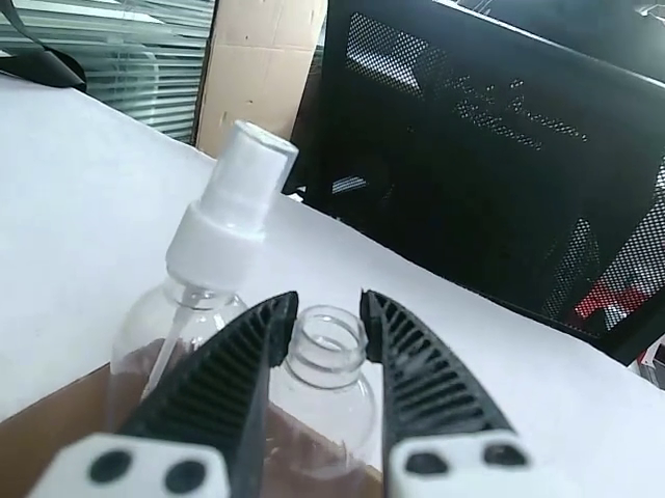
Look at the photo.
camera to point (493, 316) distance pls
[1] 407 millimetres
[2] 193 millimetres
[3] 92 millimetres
[1]
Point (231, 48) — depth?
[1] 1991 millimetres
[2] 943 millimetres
[2]
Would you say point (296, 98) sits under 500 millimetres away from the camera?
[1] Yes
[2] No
[2]
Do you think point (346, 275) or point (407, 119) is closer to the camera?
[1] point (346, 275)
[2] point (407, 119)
[1]
